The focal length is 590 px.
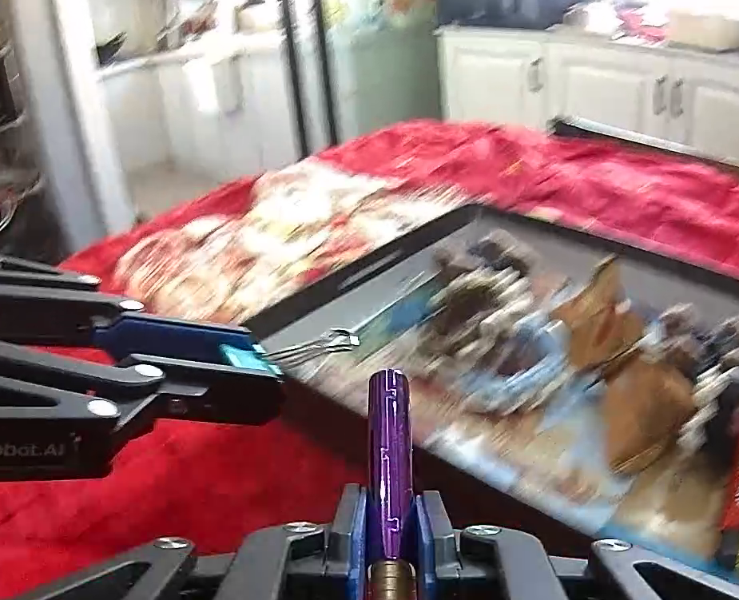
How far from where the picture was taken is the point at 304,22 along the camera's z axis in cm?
186.2

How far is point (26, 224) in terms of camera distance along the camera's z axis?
1.44 meters

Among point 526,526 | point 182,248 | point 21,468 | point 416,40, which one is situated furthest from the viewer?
point 416,40

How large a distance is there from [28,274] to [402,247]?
0.24 meters

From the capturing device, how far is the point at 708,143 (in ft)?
4.97

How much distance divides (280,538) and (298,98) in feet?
6.51

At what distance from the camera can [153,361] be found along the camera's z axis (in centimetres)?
17.5

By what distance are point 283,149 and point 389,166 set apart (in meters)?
2.19

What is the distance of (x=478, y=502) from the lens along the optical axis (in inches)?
7.86

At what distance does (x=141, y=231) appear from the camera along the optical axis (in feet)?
1.78

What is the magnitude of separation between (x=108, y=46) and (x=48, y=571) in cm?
396.0

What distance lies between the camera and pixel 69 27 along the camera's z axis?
4.069 ft

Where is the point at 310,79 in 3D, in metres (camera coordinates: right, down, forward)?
(-0.208, -0.770, 1.972)

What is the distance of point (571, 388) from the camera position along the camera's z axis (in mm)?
283

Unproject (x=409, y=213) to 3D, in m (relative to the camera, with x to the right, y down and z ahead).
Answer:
(0.034, -0.075, 0.516)

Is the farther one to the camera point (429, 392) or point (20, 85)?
point (20, 85)

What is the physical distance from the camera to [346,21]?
6.591ft

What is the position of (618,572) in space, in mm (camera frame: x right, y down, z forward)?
(36, 39, 74)

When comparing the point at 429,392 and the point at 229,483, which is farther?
the point at 429,392

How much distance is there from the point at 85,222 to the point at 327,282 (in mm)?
1355

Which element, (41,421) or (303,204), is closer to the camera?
(41,421)

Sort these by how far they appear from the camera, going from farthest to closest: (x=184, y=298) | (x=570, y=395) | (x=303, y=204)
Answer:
(x=303, y=204) → (x=184, y=298) → (x=570, y=395)
